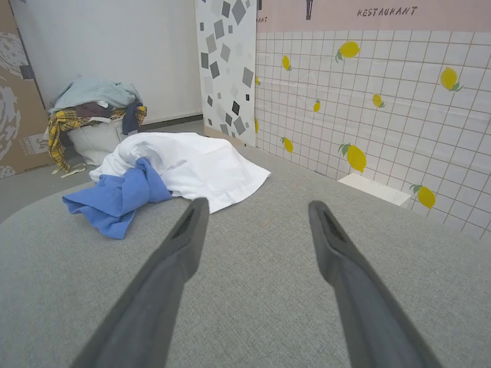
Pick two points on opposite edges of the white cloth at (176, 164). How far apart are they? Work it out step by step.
Real size ~ 22.6 cm
Edges: (116, 148), (258, 187)
Size in the image = sqrt((258 - 116)**2 + (187 - 148)**2) = 147 px
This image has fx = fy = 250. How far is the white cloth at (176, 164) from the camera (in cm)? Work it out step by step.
Distance from the camera = focal length * real size / size in the image = 250 * 22.6 / 147 = 38.4 cm
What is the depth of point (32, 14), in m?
1.22
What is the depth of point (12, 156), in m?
1.23
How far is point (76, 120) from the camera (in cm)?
117.4
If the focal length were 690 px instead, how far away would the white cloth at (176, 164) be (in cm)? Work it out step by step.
Distance from the camera = focal length * real size / size in the image = 690 * 22.6 / 147 = 106.1 cm
